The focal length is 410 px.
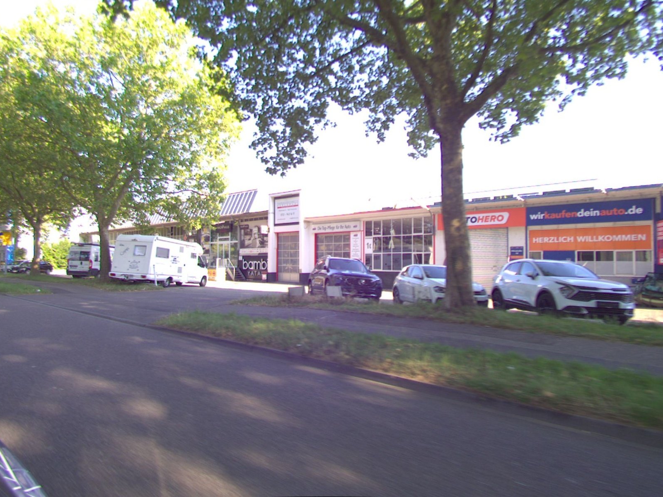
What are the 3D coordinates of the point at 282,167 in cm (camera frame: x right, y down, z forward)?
(-157, -252, 1323)

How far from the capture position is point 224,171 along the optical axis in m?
27.8

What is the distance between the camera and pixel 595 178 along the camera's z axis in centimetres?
8060

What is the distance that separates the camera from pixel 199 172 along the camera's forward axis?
2677cm

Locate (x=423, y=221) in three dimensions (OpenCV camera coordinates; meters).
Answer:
(5.86, -1.68, 26.50)

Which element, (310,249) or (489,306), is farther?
(310,249)

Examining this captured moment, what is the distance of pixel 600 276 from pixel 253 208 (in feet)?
112

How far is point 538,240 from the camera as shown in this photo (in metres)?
22.1

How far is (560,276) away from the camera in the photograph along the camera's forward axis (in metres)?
9.90

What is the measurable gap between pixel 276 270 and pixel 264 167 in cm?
2244

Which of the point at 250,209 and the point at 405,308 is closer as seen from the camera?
the point at 405,308

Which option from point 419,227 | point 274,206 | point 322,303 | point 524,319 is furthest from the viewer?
point 274,206

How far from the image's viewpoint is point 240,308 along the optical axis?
36.9 feet

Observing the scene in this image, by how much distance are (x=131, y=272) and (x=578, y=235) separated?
2292cm

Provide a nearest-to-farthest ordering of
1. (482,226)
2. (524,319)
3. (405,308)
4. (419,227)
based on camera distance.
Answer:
(524,319), (405,308), (482,226), (419,227)

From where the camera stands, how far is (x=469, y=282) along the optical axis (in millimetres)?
9224

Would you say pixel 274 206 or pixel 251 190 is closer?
pixel 274 206

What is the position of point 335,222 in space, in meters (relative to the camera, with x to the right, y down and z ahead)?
(0.31, -1.92, 31.05)

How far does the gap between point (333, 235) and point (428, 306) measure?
1029 inches

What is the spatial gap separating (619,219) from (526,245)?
4256 mm

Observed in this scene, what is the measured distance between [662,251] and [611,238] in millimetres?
2060

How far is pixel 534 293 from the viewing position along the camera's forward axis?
1073 centimetres

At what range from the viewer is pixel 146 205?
2592 cm
